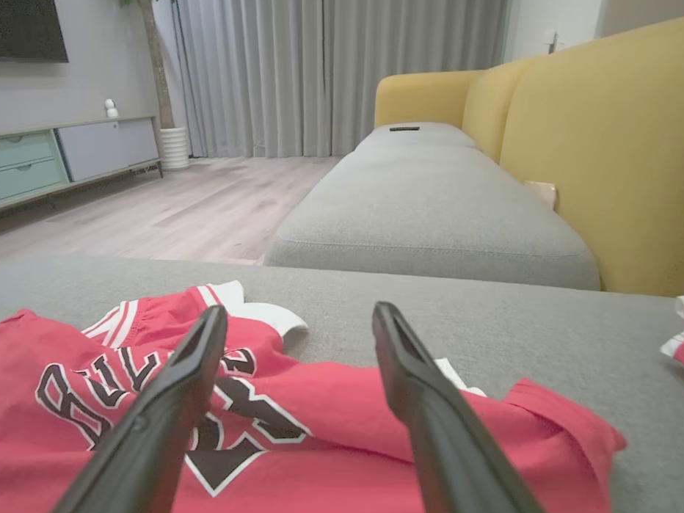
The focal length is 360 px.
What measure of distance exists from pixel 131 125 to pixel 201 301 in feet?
9.431

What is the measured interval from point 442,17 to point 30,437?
3.841 metres

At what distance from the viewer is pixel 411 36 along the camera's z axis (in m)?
3.336

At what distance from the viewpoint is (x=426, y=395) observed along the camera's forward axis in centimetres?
7.7

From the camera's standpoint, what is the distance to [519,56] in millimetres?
2633

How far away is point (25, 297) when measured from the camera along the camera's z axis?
368 millimetres

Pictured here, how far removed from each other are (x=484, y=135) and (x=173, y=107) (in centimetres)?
307.2

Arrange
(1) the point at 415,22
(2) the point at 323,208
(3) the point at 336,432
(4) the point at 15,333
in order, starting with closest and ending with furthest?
(3) the point at 336,432
(4) the point at 15,333
(2) the point at 323,208
(1) the point at 415,22

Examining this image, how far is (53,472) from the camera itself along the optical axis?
0.166 metres

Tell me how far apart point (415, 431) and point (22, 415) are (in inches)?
9.77

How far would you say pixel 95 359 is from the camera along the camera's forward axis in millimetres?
226

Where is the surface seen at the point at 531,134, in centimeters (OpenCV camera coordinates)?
(54.3, -34.9, 114.3)

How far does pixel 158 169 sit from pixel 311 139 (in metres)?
1.540

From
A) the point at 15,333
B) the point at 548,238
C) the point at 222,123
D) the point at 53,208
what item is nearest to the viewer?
the point at 15,333

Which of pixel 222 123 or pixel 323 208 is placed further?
pixel 222 123

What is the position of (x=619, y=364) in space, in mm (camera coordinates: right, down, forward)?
(202, 79, 280)

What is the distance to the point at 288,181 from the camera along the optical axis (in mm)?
2716

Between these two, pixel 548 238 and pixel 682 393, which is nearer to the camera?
pixel 682 393

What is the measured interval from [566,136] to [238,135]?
3.527 m

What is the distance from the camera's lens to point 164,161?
316.8cm

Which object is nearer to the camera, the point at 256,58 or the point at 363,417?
the point at 363,417

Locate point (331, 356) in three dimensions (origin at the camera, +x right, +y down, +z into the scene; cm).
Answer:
(-0.8, 7.6, 27.2)

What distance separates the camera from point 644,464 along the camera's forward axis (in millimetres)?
200
